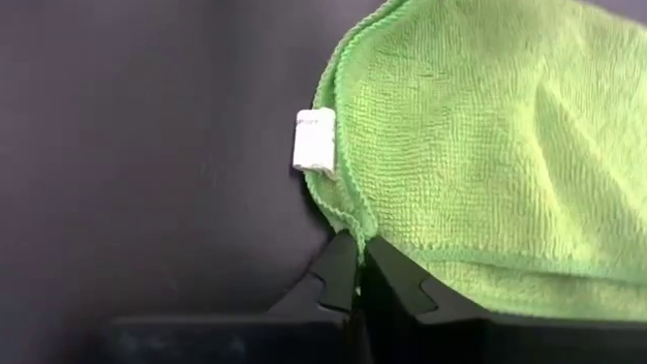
What is the distance between the camera and the white label at [314, 140]?
Answer:
4.4 in.
what is distance of point [305, 244] to the camera
Answer:
4.3 in.
Tell me the distance from the viewpoint to point [306, 164].
Answer:
4.4 in.
how far away is point [624, 246] from the camera in this shot
Answer:
4.7 in.
